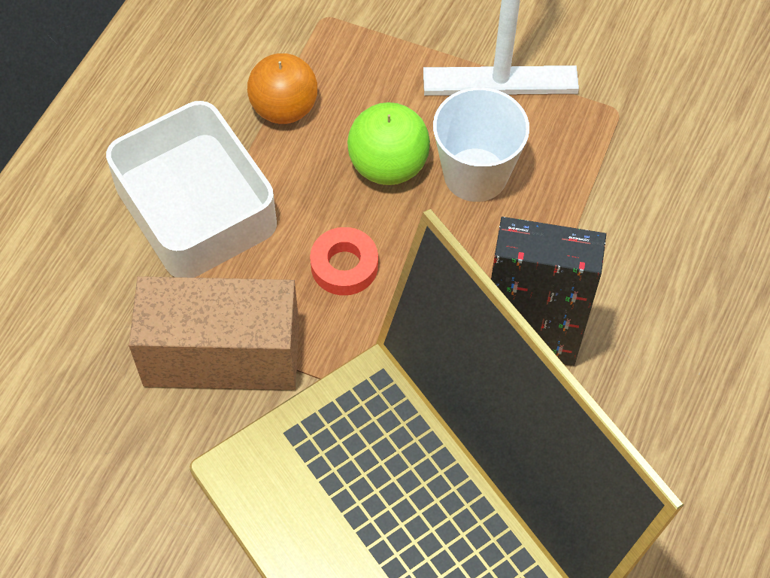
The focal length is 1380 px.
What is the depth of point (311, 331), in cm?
130.2
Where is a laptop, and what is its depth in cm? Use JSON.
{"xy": [440, 451], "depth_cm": 123.0}
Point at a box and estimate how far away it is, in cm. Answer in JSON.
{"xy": [550, 278], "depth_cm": 115.3}
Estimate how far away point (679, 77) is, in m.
1.450
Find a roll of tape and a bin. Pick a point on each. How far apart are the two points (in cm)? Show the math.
Roll of tape: at (344, 244), depth ≈ 133.1 cm
Bin: at (192, 189), depth ≈ 137.4 cm
Offset in the image plane ≈ 16.2 cm
Depth offset = 137.4 − 133.1 = 4.3 cm
Distance = √(offset in the image plane² + depth offset²) = √(16.2² + 4.3²) = 16.8 cm
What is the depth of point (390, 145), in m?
1.320
